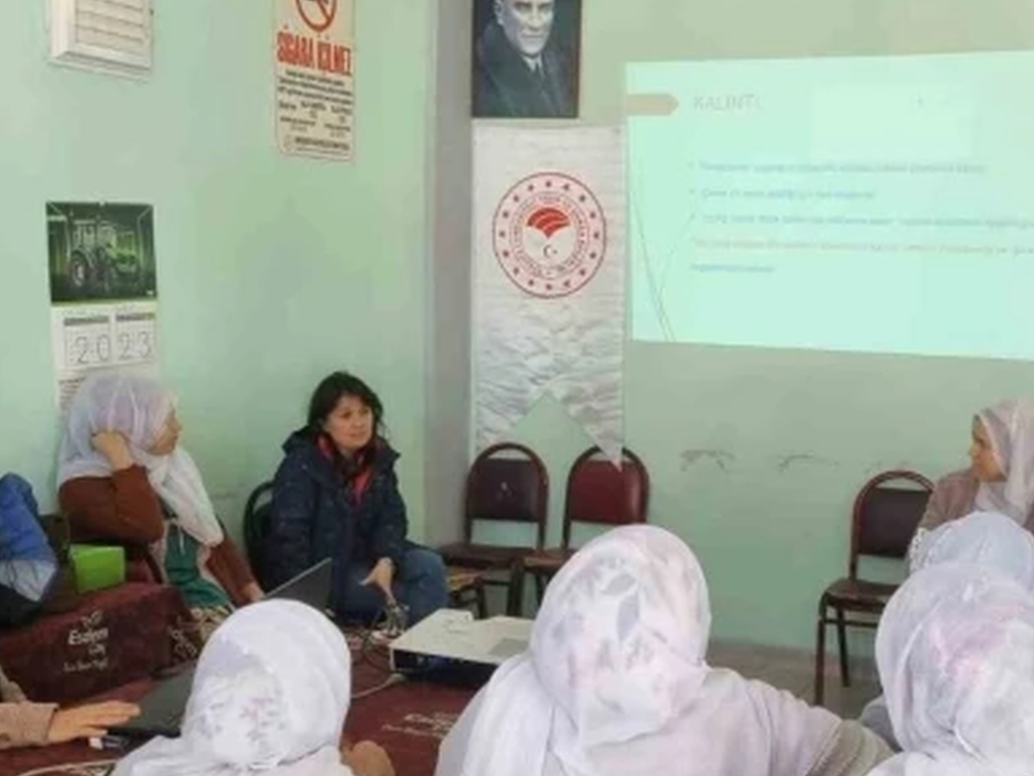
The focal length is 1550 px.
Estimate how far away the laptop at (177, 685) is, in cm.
234.8
